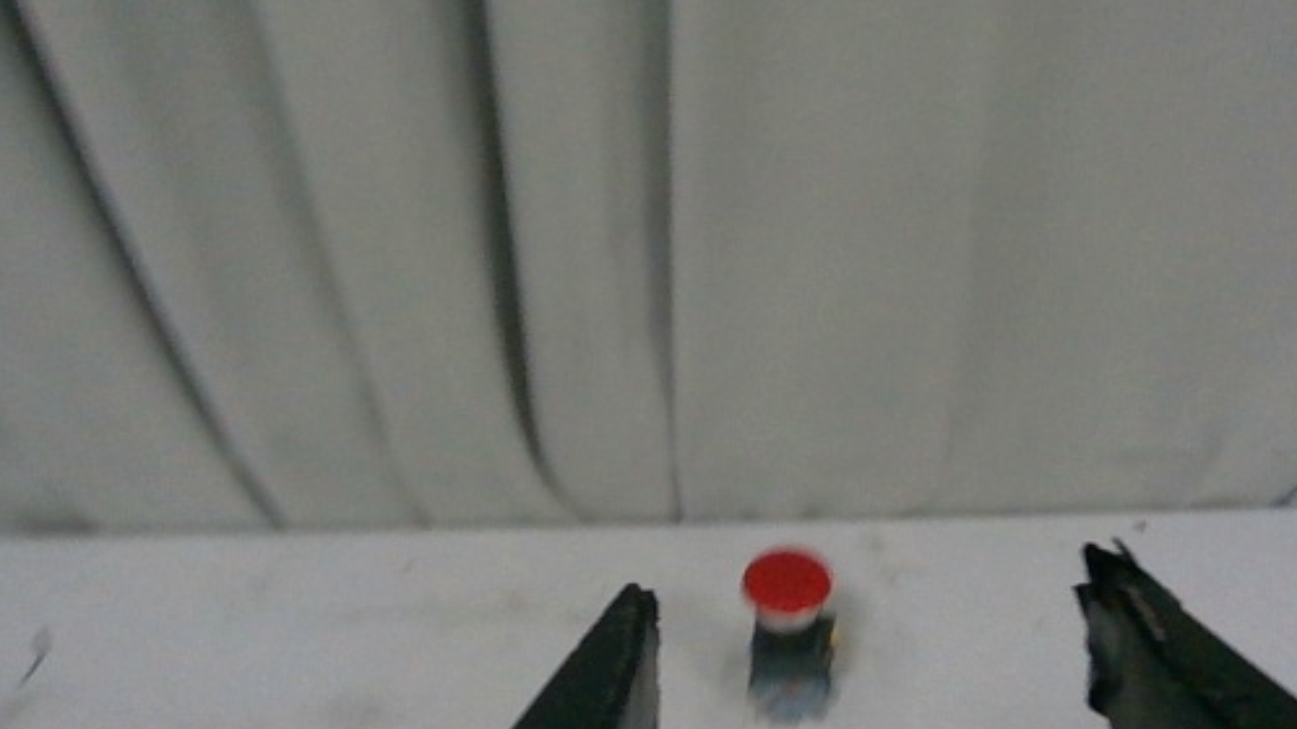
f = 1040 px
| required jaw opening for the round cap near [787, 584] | 36 mm |
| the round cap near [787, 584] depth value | 431 mm |
